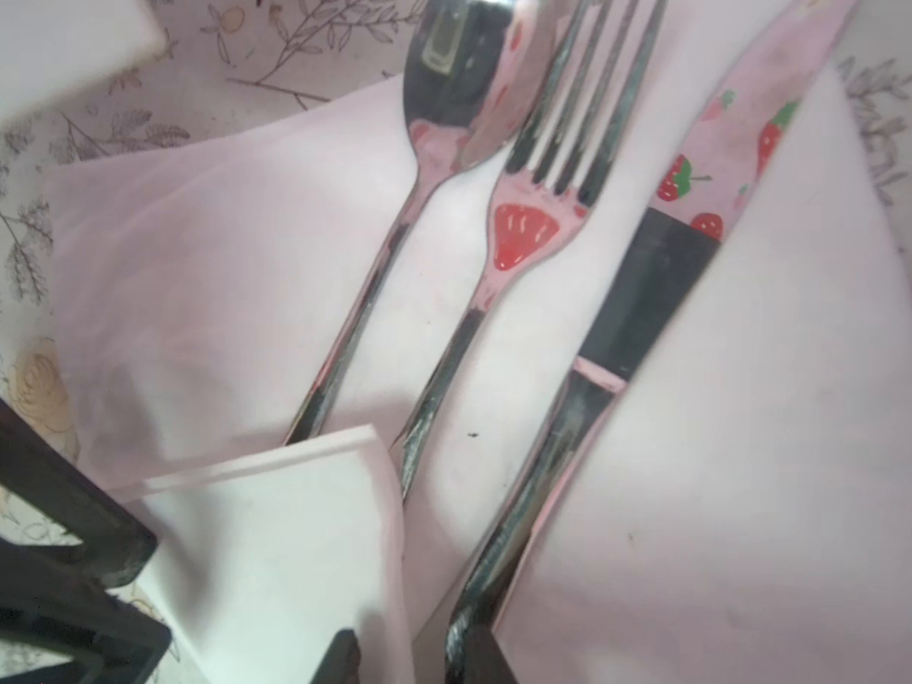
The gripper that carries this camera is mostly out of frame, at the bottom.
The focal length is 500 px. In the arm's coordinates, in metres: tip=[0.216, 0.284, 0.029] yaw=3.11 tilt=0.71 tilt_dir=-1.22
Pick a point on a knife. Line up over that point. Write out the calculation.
Knife: at (732, 141)
Where the gripper would land: (423, 643)
Offset right in the picture ~ 0.068 m
Offset up in the picture ~ 0.097 m
Picture right, in the arm's axes = (cos(yaw), sin(yaw)) = (cos(3.11), sin(3.11)) = (-1.000, 0.032)
Picture up, in the arm's axes = (-sin(yaw), cos(yaw)) = (-0.032, -1.000)
Move = offset right * picture right + offset up * picture up = 0.068 * (-1.000, 0.032) + 0.097 * (-0.032, -1.000) = (-0.071, -0.095) m
Goal = tip + move = (0.216, 0.284) + (-0.071, -0.095) = (0.145, 0.189) m
Length of the move = sqrt((-0.071)**2 + (-0.095)**2) = 0.119 m
Lined up before the move (within 0.02 m)? 0.119 >= 0.02, so no
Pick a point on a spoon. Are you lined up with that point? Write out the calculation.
Spoon: at (481, 43)
Where the gripper would land: (423, 643)
Offset right in the picture ~ 0.019 m
Offset up in the picture ~ 0.118 m
Picture right, in the arm's axes = (cos(yaw), sin(yaw)) = (cos(3.11), sin(3.11)) = (-1.000, 0.032)
Picture up, in the arm's axes = (-sin(yaw), cos(yaw)) = (-0.032, -1.000)
Move = offset right * picture right + offset up * picture up = 0.019 * (-1.000, 0.032) + 0.118 * (-0.032, -1.000) = (-0.023, -0.117) m
Goal = tip + move = (0.216, 0.284) + (-0.023, -0.117) = (0.193, 0.167) m
Length of the move = sqrt((-0.023)**2 + (-0.117)**2) = 0.119 m
Lined up (within 0.02 m)? 0.119 >= 0.02, so no
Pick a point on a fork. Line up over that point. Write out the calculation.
Fork: at (535, 212)
Where the gripper would land: (423, 643)
Offset right in the picture ~ 0.027 m
Offset up in the picture ~ 0.089 m
Picture right, in the arm's axes = (cos(yaw), sin(yaw)) = (cos(3.11), sin(3.11)) = (-1.000, 0.032)
Picture up, in the arm's axes = (-sin(yaw), cos(yaw)) = (-0.032, -1.000)
Move = offset right * picture right + offset up * picture up = 0.027 * (-1.000, 0.032) + 0.089 * (-0.032, -1.000) = (-0.030, -0.088) m
Goal = tip + move = (0.216, 0.284) + (-0.030, -0.088) = (0.186, 0.196) m
Length of the move = sqrt((-0.030)**2 + (-0.088)**2) = 0.093 m
Lined up before the move (within 0.02 m)? 0.093 >= 0.02, so no
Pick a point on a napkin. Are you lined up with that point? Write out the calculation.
Napkin: at (741, 644)
Where the gripper would land: (423, 643)
Offset right in the picture ~ 0.061 m
Offset up in the picture ~ 0.003 m
Picture right, in the arm's axes = (cos(yaw), sin(yaw)) = (cos(3.11), sin(3.11)) = (-1.000, 0.032)
Picture up, in the arm's axes = (-sin(yaw), cos(yaw)) = (-0.032, -1.000)
Move = offset right * picture right + offset up * picture up = 0.061 * (-1.000, 0.032) + 0.003 * (-0.032, -1.000) = (-0.061, -0.001) m
Goal = tip + move = (0.216, 0.284) + (-0.061, -0.001) = (0.155, 0.283) m
Length of the move = sqrt((-0.061)**2 + (-0.001)**2) = 0.061 m
Lined up (within 0.02 m)? 0.061 >= 0.02, so no
